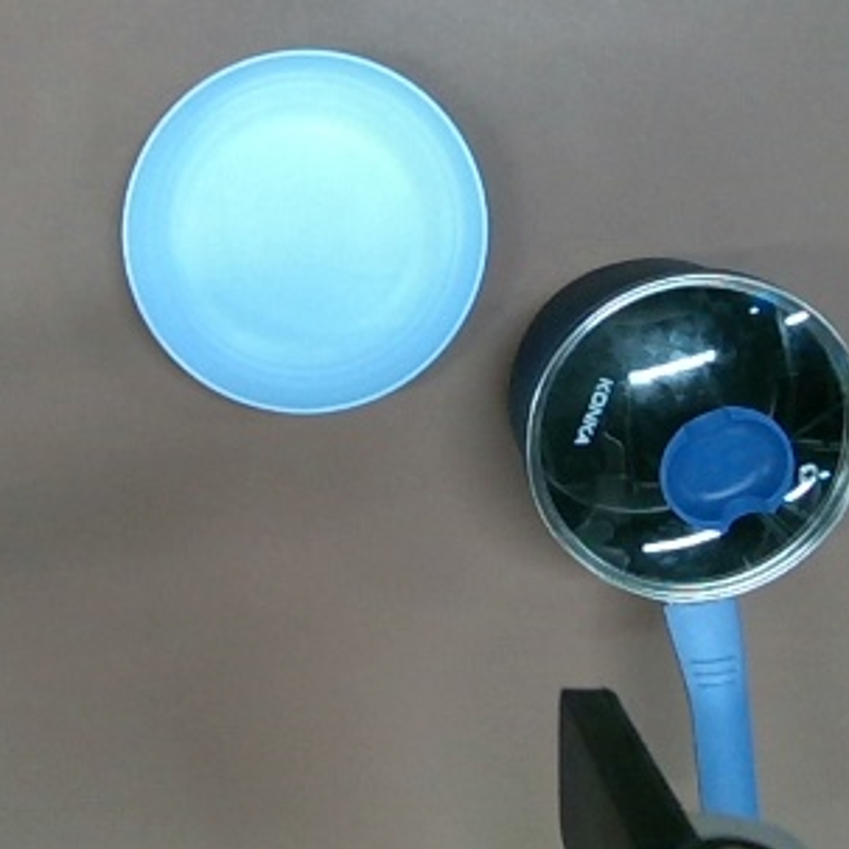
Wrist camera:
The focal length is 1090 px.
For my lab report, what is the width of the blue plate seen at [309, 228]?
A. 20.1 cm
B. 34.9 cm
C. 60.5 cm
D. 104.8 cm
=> A.
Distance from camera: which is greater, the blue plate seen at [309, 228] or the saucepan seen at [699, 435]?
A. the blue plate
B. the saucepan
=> A.
